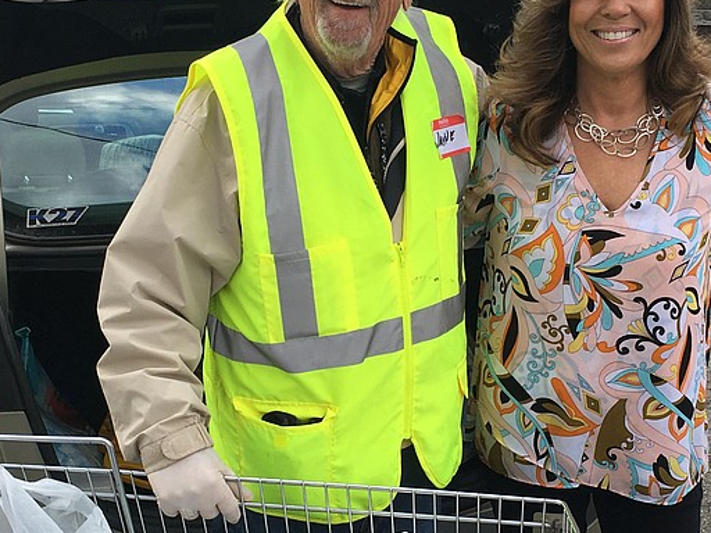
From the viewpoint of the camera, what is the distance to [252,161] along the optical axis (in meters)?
2.00

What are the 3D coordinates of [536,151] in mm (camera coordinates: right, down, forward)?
(340, -213, 2259)

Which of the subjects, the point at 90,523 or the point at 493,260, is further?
the point at 493,260

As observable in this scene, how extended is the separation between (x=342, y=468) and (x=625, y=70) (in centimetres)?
91

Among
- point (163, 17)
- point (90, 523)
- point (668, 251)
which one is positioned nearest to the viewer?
point (90, 523)

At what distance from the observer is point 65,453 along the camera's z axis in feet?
7.79

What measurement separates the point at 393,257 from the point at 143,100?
1378 mm

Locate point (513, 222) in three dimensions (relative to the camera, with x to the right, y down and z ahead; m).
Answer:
(0.30, -0.08, 2.29)

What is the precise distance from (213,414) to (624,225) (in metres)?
0.82

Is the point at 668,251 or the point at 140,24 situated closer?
the point at 668,251

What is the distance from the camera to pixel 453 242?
2202 millimetres

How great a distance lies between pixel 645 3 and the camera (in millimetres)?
2217

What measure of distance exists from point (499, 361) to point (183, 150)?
0.76 meters

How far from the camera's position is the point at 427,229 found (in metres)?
2.13

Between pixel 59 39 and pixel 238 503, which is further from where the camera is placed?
pixel 59 39

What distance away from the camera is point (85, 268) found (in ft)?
9.48

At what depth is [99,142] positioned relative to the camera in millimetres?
3199

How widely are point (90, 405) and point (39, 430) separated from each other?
0.57 meters

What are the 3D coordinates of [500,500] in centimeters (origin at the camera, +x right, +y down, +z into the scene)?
(26, 42, 211)

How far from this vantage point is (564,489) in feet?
7.60

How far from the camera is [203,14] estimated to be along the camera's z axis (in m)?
2.94

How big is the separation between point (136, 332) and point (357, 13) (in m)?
0.67

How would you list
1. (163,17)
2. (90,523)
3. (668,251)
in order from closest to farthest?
(90,523), (668,251), (163,17)
